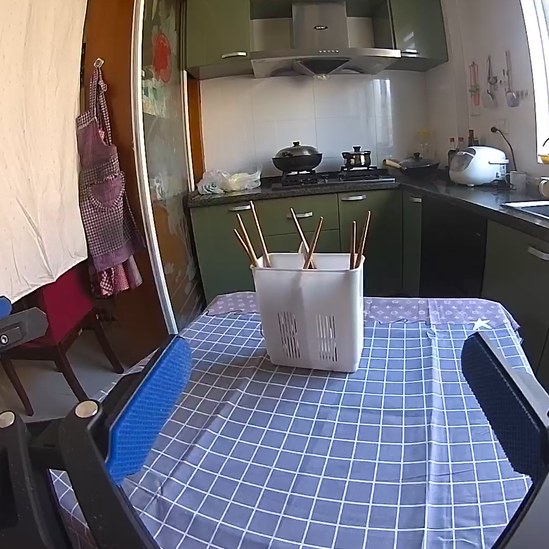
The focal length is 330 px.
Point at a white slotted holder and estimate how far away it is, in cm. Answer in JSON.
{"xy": [308, 312], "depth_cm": 42.9}
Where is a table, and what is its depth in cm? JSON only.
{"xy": [380, 458], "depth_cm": 29.7}
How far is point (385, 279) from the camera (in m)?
2.149
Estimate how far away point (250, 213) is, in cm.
189.1
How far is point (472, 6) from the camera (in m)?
1.583
